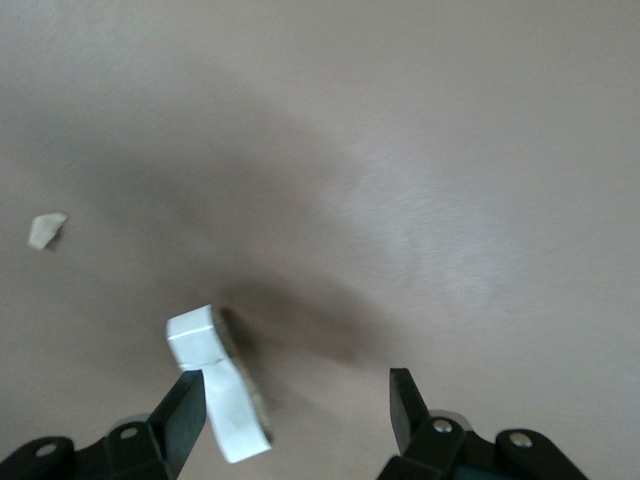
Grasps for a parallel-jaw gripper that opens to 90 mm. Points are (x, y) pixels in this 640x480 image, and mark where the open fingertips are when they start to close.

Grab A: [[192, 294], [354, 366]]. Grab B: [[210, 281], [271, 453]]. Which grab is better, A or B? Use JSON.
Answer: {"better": "B", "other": "slips"}

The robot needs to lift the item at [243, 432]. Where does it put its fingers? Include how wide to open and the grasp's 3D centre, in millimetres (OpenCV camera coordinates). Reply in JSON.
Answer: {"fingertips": [[186, 392], [271, 357]], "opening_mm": 41, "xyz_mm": [-41, 59, 170]}

